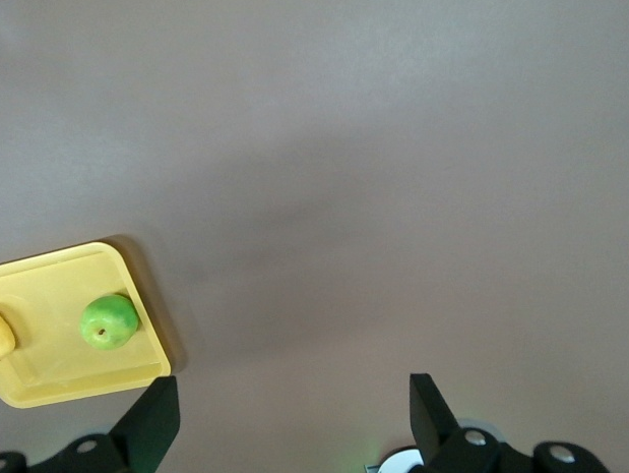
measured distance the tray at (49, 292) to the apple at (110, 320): 160 millimetres
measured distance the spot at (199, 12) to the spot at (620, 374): 838 millimetres
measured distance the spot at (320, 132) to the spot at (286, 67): 95 millimetres
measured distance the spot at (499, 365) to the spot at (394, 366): 172 millimetres
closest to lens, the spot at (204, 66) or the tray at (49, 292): the spot at (204, 66)
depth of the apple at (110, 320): 587 millimetres
